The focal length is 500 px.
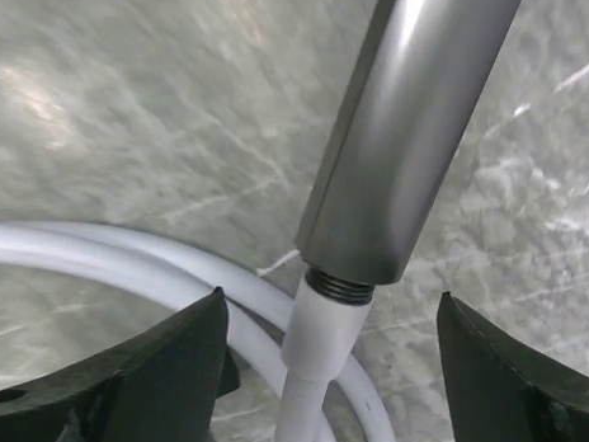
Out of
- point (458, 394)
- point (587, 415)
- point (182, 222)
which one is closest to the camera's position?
point (587, 415)

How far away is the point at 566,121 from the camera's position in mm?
229

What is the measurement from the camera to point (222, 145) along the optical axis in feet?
0.685

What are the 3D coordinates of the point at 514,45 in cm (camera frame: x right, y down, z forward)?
(9.9, -7.9, 21.7)

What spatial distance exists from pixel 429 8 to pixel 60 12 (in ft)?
0.468

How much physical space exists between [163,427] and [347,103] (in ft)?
0.273

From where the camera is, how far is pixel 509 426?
7.6 cm

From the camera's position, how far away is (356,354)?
0.781ft

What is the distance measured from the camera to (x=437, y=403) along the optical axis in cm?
25.2

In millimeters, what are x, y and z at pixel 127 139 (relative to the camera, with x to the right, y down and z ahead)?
(-64, -32, 203)

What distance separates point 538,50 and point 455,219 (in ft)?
0.279

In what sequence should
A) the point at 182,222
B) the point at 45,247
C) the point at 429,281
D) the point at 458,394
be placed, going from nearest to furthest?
1. the point at 458,394
2. the point at 45,247
3. the point at 182,222
4. the point at 429,281

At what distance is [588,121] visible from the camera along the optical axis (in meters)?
0.230

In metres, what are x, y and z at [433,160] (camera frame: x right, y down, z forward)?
(0.035, -0.015, 0.123)

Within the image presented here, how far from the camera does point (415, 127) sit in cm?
11.8

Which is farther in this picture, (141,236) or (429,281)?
(429,281)

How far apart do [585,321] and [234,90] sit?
0.714 feet

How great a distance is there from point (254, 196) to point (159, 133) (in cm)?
4.4

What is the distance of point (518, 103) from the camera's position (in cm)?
22.3

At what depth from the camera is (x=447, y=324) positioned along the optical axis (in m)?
0.127

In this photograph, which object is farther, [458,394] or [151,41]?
[151,41]

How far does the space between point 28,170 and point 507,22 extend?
0.576 ft
